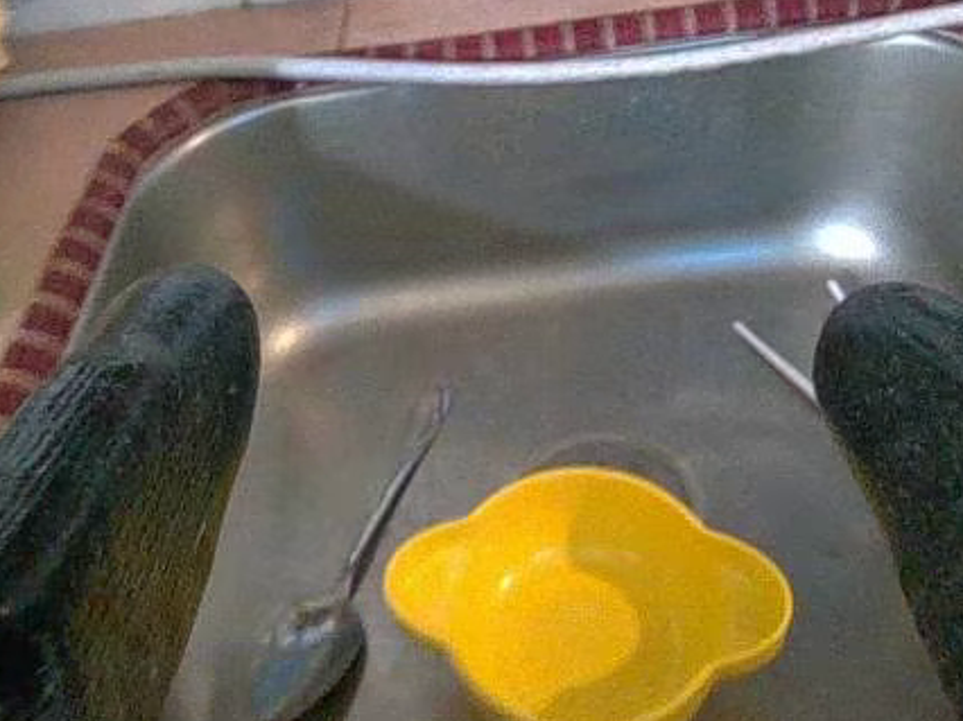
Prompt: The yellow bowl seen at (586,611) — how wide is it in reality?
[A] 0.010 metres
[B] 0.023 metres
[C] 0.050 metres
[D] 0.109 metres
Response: [D] 0.109 metres

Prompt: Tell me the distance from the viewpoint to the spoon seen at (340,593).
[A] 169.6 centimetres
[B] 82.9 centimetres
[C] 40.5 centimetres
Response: [C] 40.5 centimetres

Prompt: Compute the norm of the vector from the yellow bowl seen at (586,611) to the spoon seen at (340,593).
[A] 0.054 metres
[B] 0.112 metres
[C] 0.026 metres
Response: [B] 0.112 metres

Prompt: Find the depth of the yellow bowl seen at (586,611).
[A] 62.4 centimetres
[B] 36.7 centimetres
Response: [B] 36.7 centimetres

